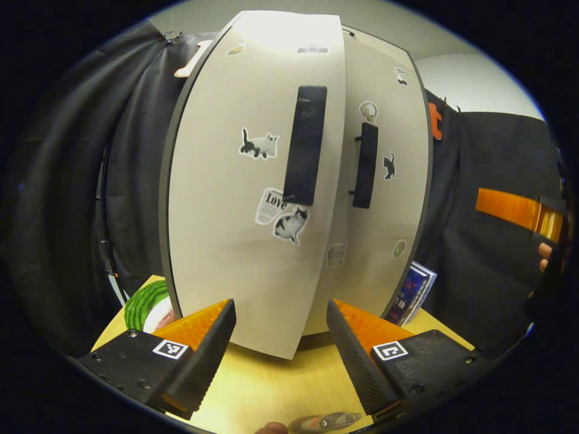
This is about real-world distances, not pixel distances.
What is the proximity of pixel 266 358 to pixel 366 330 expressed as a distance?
1.364 feet

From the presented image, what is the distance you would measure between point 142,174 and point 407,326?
1.04 metres

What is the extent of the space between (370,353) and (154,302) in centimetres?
50.6

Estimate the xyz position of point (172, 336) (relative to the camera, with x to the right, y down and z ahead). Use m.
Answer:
(-0.064, 0.075, 0.072)

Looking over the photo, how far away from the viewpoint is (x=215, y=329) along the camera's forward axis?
9.0 cm

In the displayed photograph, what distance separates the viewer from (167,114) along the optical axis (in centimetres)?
49.7

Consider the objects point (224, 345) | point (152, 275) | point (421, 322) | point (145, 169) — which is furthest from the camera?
point (152, 275)

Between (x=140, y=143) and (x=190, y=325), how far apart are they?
72.8 centimetres

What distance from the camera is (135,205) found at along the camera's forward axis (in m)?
0.53

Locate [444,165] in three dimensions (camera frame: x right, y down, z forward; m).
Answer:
(0.725, -0.278, 0.656)

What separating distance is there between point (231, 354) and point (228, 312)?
1.251 feet

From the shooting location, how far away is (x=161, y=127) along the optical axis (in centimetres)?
50.4

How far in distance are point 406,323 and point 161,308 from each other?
69.4 cm

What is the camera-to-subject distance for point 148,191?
1.770 feet

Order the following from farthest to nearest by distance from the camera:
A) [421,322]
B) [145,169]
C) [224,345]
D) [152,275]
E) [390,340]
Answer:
[152,275]
[145,169]
[421,322]
[224,345]
[390,340]

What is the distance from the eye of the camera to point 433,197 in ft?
2.27

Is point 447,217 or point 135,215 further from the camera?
point 447,217

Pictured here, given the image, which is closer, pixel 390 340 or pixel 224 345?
pixel 390 340

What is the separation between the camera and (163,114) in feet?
1.62

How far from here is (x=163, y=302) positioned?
0.37 metres

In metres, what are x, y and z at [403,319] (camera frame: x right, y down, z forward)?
(0.331, 0.329, 0.407)

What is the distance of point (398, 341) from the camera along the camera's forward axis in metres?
0.07

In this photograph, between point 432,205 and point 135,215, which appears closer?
point 135,215
